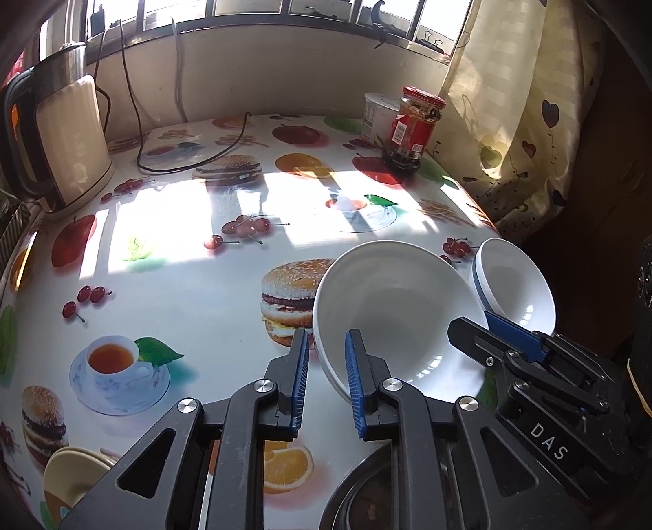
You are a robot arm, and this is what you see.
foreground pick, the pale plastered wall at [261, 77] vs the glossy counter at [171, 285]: The glossy counter
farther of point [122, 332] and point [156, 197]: Point [156, 197]
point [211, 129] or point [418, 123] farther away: Point [211, 129]
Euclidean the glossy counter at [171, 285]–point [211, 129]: 330 millimetres
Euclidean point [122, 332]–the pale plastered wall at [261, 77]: 482 millimetres
